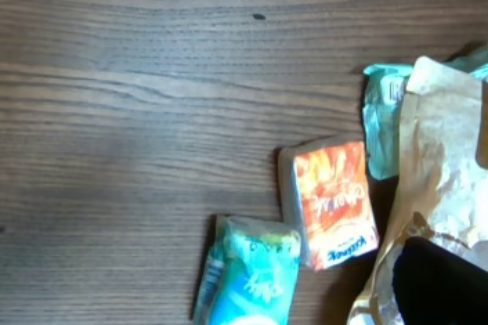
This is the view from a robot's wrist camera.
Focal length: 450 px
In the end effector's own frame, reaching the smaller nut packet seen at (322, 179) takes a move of 89 mm right, 95 mm down and 157 mm forward.
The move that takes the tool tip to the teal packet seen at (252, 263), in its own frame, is 43 mm right, 127 mm down and 120 mm forward.
